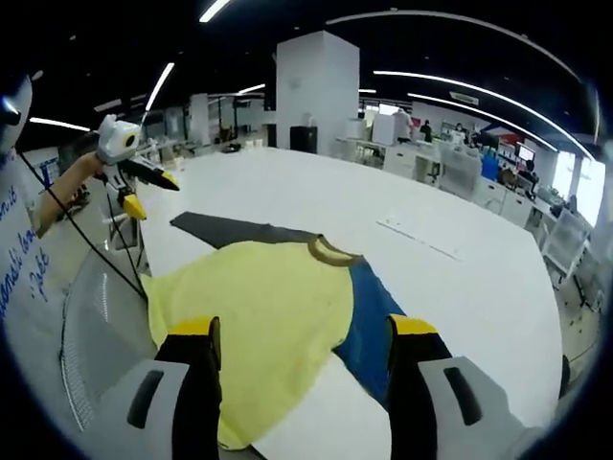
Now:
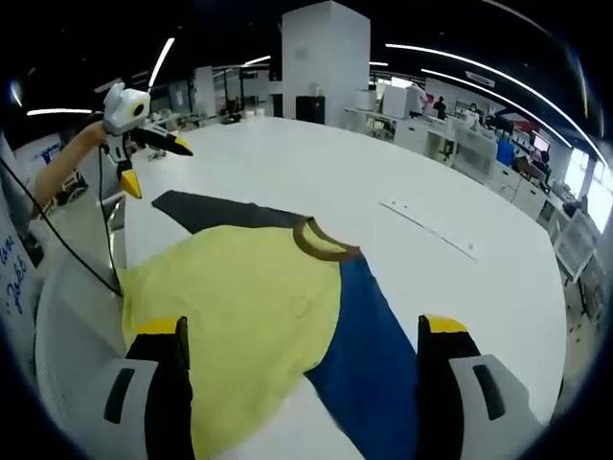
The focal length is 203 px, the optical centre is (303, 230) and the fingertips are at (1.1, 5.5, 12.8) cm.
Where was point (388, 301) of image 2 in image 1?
[391, 294]
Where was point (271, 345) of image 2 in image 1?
[298, 333]
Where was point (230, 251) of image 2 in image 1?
[255, 261]
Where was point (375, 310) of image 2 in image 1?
[382, 301]
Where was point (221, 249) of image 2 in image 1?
[245, 260]
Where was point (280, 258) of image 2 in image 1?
[298, 266]
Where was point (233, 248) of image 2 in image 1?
[256, 259]
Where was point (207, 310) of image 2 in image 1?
[239, 308]
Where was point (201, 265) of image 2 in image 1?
[228, 274]
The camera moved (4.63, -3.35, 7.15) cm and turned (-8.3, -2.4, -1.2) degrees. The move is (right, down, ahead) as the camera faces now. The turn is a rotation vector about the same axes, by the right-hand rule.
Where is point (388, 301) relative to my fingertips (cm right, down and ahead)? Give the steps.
Same point in image 1: (391, 294)
Lens distortion: noticeable, but triangulation still works here
Without the rotation = (391, 294) rotated by (8.3, 2.4, 1.2) degrees = (397, 266)
Disparity in y = 266 - 301 = -35 px
Pixels from centre = 266 - 230 = 36 px
Depth = (focal length * move down - pixels from centre * move ahead) / disparity = (203 * (-3.35) - 36 * 7.15) / (-35) = (-680.05 - 257.4) / (-35) = -937.45 / (-35) = 26.8 cm
Right of the camera ≈ 12.5 cm
Down from the camera ≈ 10.5 cm
Offset = (right, down, depth) - fingertips = (12.5, 10.5, 26.8) - (1.1, 5.5, 12.8) = (11.4, 5.0, 14.0) cm
Between the fingers? no
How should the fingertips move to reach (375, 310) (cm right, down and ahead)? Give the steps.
Same point in image 1: (382, 301)
Lens distortion: small
Without the rotation = (382, 301) rotated by (8.3, 2.4, 1.2) degrees = (387, 272)
Disparity in y = 272 - 310 = -38 px
Pixels from centre = 272 - 230 = 42 px
Depth = (focal length * move down - pixels from centre * move ahead) / disparity = (203 * (-3.35) - 42 * 7.15) / (-38) = (-680.05 - 300.3) / (-38) = -980.35 / (-38) = 25.8 cm
Right of the camera ≈ 10.2 cm
Down from the camera ≈ 11.2 cm
Offset = (right, down, depth) - fingertips = (10.2, 11.2, 25.8) - (1.1, 5.5, 12.8) = (9.1, 5.7, 13.0) cm
Between the fingers? no
